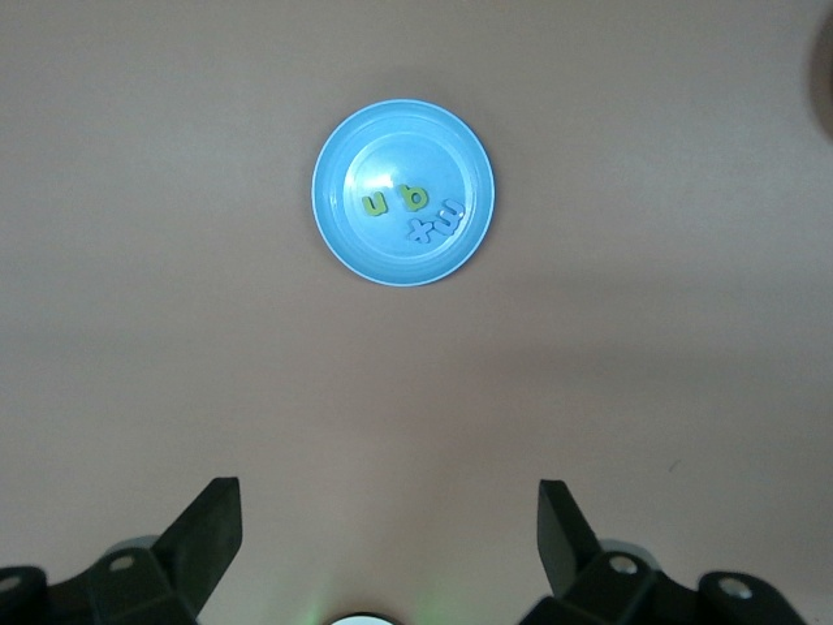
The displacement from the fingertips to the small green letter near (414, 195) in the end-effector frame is 0.3cm to the right, 16.3cm up and 41.6cm forward.
